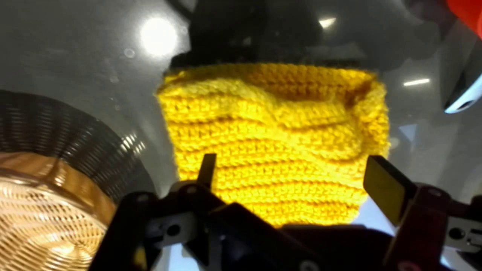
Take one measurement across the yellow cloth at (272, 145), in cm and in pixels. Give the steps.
Actual size: about 15.2 cm
Endpoints: (173, 145), (388, 145)
Size in pixels = 388 - 173 = 215 px
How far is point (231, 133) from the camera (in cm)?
18.7
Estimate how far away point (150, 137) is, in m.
0.217
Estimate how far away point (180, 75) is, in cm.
16.6
